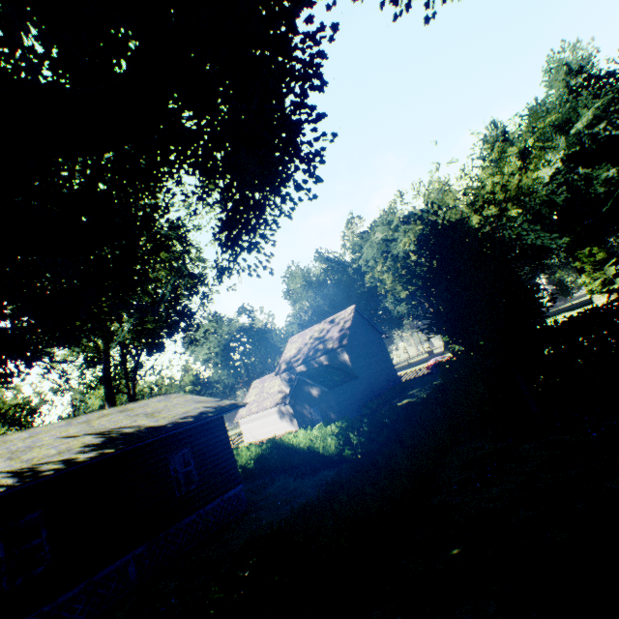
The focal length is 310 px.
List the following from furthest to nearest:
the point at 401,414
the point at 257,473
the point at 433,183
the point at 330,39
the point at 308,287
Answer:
the point at 308,287 > the point at 433,183 > the point at 257,473 > the point at 401,414 > the point at 330,39

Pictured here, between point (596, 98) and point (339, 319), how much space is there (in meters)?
53.4

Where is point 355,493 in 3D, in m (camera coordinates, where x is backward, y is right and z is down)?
(-6.97, 1.03, 4.15)

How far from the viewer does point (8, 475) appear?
911 cm

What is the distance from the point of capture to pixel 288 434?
1873 cm

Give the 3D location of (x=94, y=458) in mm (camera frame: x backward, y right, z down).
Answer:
(-9953, -6921, 4805)

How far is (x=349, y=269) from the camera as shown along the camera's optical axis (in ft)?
250

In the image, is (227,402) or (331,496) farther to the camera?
(227,402)

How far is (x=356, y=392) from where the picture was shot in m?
31.1

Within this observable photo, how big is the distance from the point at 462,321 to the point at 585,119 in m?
54.6

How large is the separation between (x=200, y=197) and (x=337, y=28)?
810cm

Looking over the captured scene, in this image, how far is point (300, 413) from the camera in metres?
30.3

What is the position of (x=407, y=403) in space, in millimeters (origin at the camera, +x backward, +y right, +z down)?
(-15289, 4849, 4658)

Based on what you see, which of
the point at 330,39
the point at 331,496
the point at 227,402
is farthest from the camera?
the point at 227,402

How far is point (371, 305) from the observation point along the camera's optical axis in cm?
7800

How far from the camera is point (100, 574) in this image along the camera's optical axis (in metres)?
9.79

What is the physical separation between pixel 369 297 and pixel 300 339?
40.2 m

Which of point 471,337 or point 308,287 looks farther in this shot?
point 308,287

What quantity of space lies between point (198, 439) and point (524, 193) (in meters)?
41.7

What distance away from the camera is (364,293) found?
79.8 m

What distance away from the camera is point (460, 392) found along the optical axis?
43.2 ft

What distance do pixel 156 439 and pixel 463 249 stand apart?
1417cm

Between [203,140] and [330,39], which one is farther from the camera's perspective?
[203,140]
